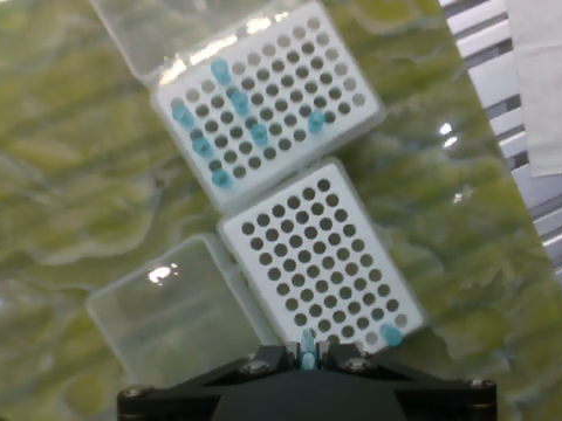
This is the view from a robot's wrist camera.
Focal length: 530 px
<question>What's the camera depth reading for the spot at (445, 90)? Use centimetres. Reply in plain English.</question>
<answer>Somewhere near 37.3 centimetres.</answer>
<question>What's the camera depth reading for the spot at (170, 198)? Use centimetres. Reply in plain English.</question>
<answer>Somewhere near 37.2 centimetres.</answer>
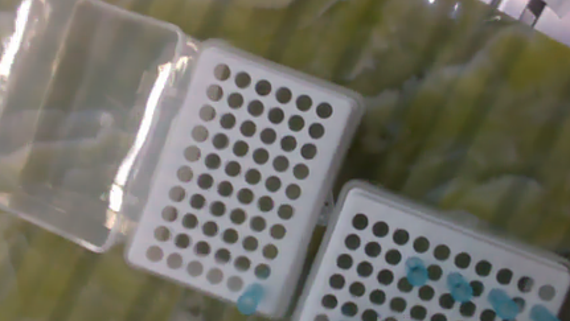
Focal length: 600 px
<question>What's the camera depth reading for the spot at (271, 200)? Use centimetres. Reply in plain English.</question>
<answer>Somewhere near 28.5 centimetres.</answer>
<question>What's the camera depth reading for the spot at (390, 128)? Use centimetres. Reply in plain English.</question>
<answer>Somewhere near 32.8 centimetres.</answer>
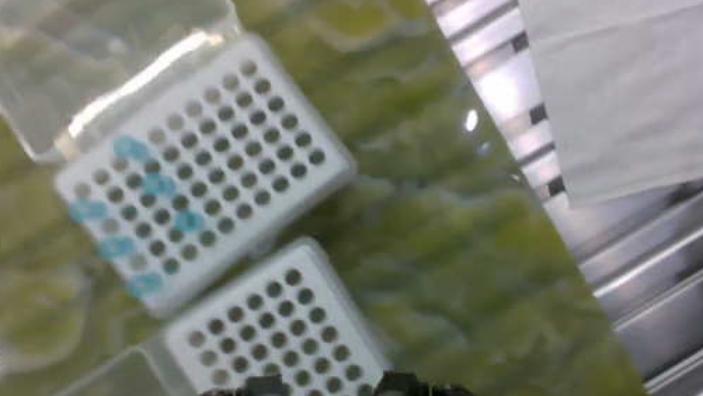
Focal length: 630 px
<question>What's the camera depth reading for the spot at (500, 128)? Use centimetres. Reply in plain English.</question>
<answer>Somewhere near 35.3 centimetres.</answer>
<question>What's the camera depth reading for the spot at (490, 24)? Use centimetres. Reply in plain English.</question>
<answer>Somewhere near 35.4 centimetres.</answer>
